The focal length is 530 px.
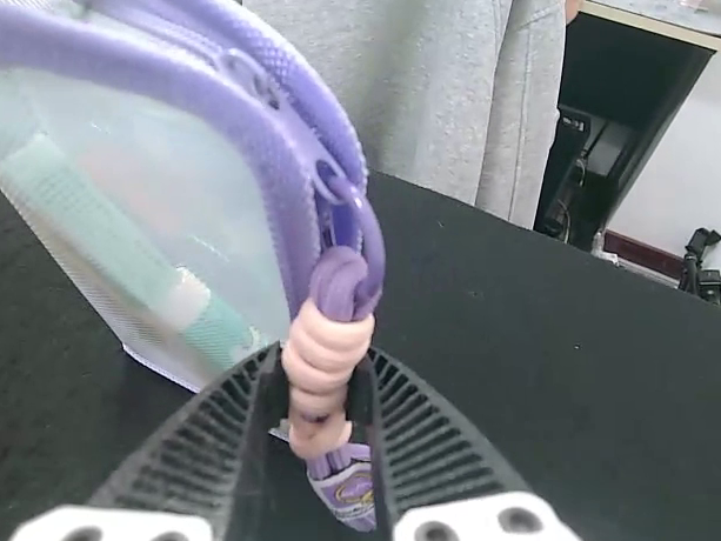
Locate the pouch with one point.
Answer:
[132,215]

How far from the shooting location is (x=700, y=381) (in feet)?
1.049

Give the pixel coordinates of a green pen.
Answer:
(109, 244)

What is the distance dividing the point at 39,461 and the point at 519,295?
0.917 feet

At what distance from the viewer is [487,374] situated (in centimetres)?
29.8

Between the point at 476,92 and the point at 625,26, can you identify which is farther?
the point at 625,26

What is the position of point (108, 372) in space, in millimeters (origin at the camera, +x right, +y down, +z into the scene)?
(-127, 52, 270)

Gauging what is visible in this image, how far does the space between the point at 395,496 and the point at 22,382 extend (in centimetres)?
24.1

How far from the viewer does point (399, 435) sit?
100mm

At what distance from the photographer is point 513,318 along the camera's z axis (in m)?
0.334

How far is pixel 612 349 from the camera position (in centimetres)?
32.6

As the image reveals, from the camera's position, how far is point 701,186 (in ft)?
4.977

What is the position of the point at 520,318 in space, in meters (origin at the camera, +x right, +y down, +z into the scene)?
(0.101, 0.030, 0.334)

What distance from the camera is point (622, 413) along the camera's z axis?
0.292 meters

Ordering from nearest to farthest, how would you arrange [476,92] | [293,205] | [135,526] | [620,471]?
1. [135,526]
2. [293,205]
3. [620,471]
4. [476,92]

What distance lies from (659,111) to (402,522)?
161.1 centimetres

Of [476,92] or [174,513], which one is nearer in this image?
[174,513]

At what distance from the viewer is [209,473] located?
0.089 metres

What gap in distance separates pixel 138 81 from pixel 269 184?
2.8 centimetres
